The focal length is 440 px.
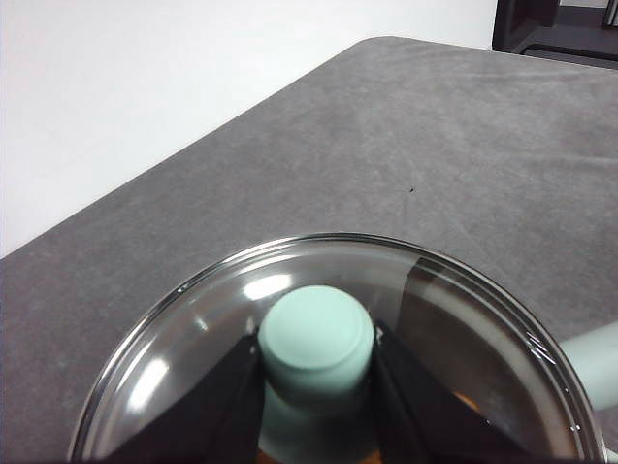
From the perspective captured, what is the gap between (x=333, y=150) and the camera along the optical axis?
0.52 metres

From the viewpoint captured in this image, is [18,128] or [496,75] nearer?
[18,128]

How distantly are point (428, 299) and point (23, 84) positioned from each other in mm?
410

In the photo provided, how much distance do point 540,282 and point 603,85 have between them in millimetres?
373

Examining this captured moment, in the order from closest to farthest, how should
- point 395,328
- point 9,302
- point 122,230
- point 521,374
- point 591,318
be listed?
point 521,374 → point 395,328 → point 591,318 → point 9,302 → point 122,230

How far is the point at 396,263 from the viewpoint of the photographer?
176 mm

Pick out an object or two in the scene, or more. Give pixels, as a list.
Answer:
- clear lid (193, 339)

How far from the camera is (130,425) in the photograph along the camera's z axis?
0.15 metres

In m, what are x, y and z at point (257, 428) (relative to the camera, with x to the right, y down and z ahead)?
(-0.011, 0.043, 0.098)

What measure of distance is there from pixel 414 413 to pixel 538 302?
0.30m

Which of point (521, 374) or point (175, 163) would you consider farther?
point (175, 163)

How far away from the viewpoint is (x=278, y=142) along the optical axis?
1.787ft

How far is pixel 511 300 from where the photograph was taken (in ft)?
0.51

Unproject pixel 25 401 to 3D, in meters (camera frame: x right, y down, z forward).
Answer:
(-0.201, 0.120, 0.317)

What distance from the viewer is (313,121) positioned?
1.882 feet

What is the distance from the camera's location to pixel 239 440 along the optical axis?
8.3 cm

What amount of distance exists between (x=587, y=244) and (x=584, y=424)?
0.29 m

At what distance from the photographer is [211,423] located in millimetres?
76
